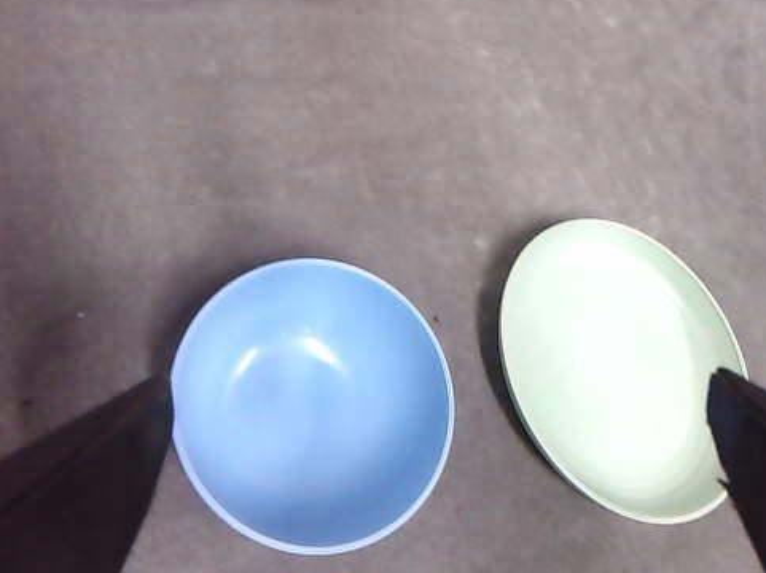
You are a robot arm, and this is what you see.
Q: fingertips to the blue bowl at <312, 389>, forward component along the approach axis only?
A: Around 22.6 cm.
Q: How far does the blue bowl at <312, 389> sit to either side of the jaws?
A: Left by 7.1 cm.
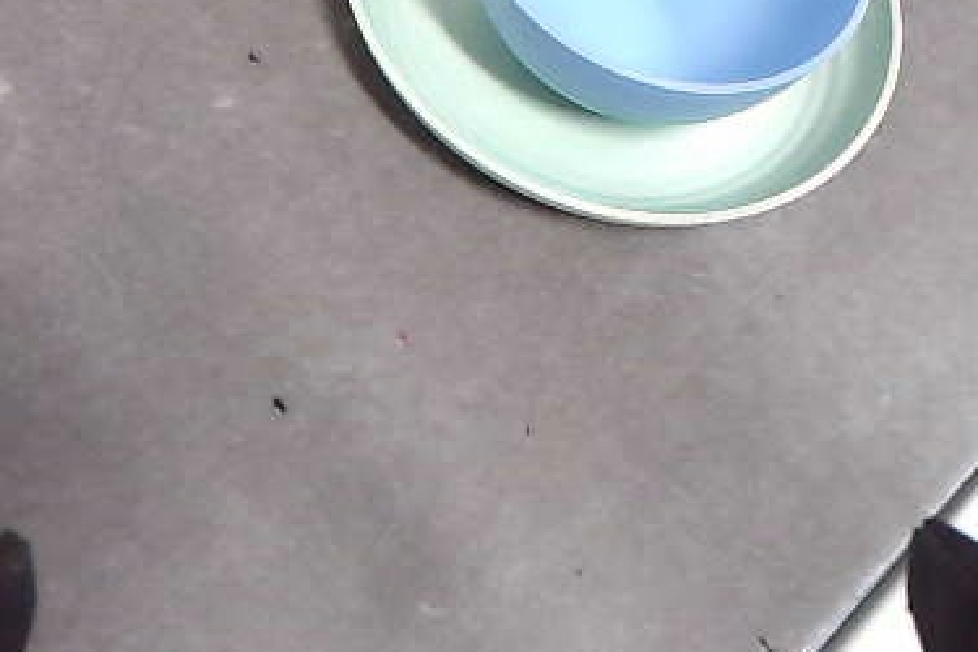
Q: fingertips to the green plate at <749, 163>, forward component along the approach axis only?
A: Around 28.7 cm.
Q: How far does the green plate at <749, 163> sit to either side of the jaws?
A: Right by 9.2 cm.
